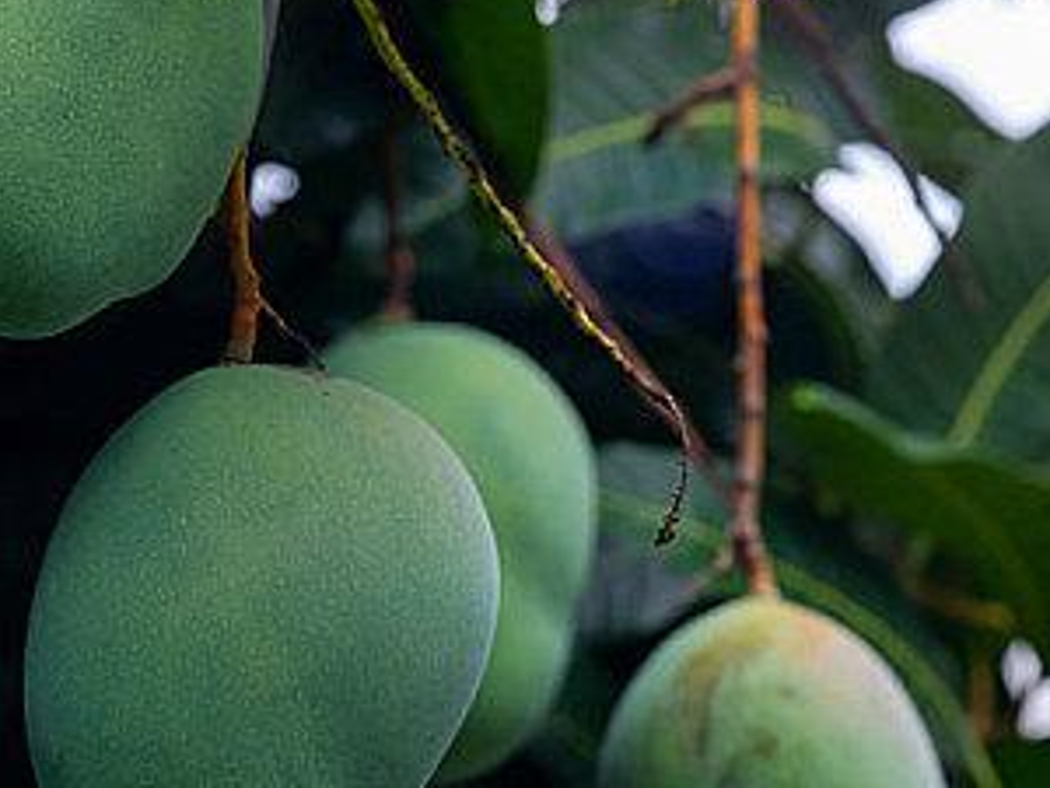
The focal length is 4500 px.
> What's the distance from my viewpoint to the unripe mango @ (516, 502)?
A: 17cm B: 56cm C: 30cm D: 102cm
D
